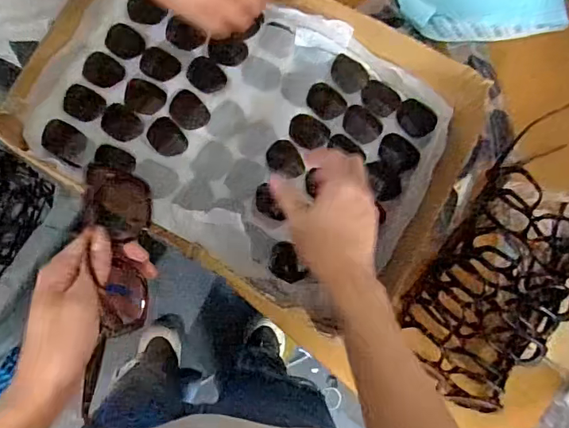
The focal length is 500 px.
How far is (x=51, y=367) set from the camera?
32.6 centimetres

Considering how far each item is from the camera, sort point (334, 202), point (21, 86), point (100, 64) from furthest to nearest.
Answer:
1. point (100, 64)
2. point (21, 86)
3. point (334, 202)

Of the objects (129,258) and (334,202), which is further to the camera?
(334,202)

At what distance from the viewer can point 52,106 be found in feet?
1.829

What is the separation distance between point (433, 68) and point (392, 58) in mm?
50

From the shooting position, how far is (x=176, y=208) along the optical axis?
51.3 centimetres

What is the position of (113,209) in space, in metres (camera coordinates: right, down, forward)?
(-0.127, -0.003, 0.359)

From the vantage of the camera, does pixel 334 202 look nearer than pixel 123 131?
Yes

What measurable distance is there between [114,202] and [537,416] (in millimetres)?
559

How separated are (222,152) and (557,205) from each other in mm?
426

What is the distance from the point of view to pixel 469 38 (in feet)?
2.240

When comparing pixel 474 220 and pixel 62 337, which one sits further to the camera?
pixel 474 220

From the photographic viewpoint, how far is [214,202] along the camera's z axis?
587mm

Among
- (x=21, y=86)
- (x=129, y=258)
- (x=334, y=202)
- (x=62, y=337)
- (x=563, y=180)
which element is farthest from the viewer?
(x=563, y=180)

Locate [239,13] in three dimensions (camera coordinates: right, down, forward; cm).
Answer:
(-4.6, -20.0, 49.8)

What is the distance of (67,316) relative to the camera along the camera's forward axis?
1.102 feet

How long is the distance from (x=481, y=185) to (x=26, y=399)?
54.5 centimetres

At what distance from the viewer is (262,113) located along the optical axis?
0.603 metres

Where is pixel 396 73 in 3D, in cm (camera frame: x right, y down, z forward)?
(13.2, -16.7, 61.4)

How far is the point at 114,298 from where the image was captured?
37.3cm

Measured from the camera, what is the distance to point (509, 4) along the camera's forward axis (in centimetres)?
70.0

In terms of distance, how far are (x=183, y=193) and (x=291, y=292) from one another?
170mm

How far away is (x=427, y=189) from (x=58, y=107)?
43.8 centimetres
